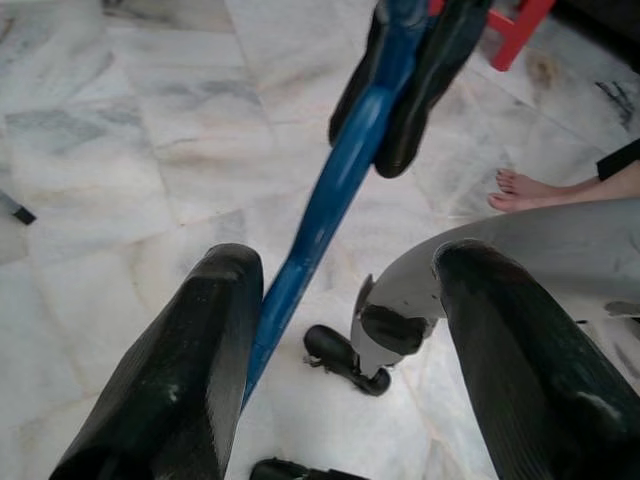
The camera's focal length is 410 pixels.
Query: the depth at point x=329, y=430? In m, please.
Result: 0.740 meters
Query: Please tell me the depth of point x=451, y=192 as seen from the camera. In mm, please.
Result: 1020 millimeters
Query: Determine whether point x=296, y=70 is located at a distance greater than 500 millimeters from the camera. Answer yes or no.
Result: yes
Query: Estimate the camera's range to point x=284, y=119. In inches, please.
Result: 38.9 inches
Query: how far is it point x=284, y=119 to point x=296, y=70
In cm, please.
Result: 16.0 centimeters
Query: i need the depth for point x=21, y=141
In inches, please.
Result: 33.5 inches
